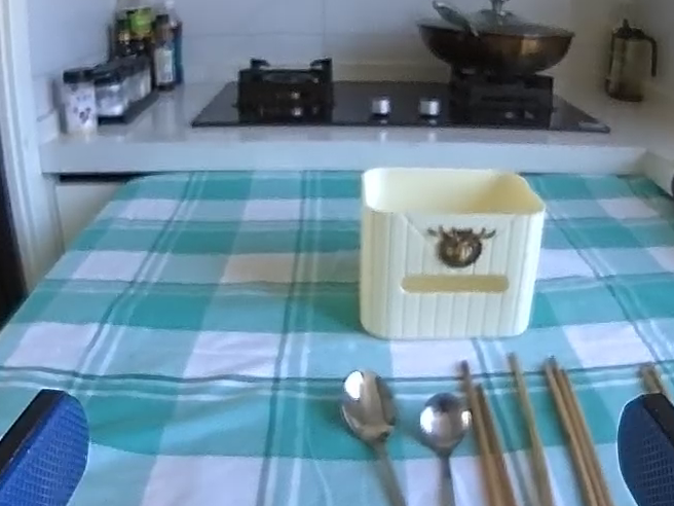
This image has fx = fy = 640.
Q1. On a centred gripper, which side is a bumper pad against the cream square container at <448, 239> least needed, right or left?
A) right
B) left
A1. B

Q2. If this photo were printed on thin paper, held up to a light and viewed from the back, on which side would the smaller spoon at <443, 425> be: right or left?
A) right
B) left
A2. B

Q3. To reach the cream square container at <448, 239> from the image centre, should the gripper move towards or away from the image's right edge?
A) towards
B) away from
A3. A

